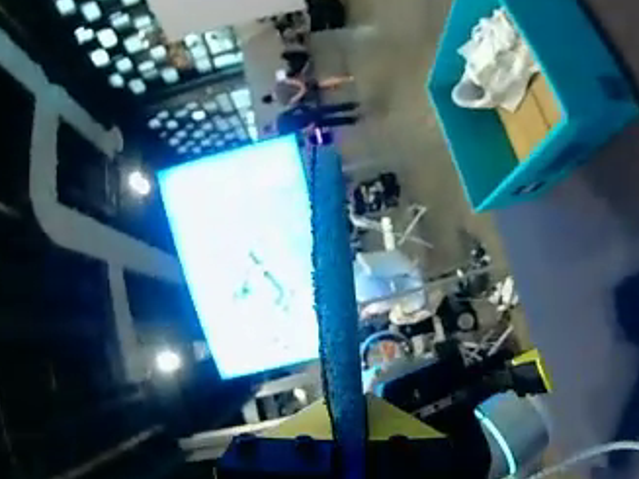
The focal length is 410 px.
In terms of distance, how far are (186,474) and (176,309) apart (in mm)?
2838

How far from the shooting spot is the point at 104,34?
5.458 metres

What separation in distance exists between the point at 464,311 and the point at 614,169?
3175 mm

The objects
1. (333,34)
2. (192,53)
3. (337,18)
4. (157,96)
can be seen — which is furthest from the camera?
(157,96)

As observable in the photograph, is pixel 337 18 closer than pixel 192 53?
Yes

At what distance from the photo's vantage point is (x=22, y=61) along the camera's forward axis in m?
4.403

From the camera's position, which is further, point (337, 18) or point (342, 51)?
point (342, 51)

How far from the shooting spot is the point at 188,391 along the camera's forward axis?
6.434 meters

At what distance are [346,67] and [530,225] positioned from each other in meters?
5.607

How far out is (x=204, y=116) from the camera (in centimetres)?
688.7

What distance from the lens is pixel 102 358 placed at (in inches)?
200.50

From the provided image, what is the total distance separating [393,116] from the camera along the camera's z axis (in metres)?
4.337

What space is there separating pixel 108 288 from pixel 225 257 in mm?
4719

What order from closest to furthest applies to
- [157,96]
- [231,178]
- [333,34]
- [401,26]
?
[231,178] < [401,26] < [333,34] < [157,96]

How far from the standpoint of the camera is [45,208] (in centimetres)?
472.6

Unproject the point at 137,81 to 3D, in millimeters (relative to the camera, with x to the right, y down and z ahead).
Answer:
(-3210, -2740, 6320)

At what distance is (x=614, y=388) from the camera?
1.859 feet

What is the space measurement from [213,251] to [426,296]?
5.890 feet

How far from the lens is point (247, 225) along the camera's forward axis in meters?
1.790

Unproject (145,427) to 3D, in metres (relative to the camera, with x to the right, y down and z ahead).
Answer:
(-2.692, 2.813, 5.400)

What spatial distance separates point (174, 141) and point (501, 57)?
7.321m

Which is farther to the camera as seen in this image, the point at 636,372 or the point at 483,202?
the point at 483,202

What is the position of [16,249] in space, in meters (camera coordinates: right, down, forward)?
(-3.817, 0.107, 4.145)
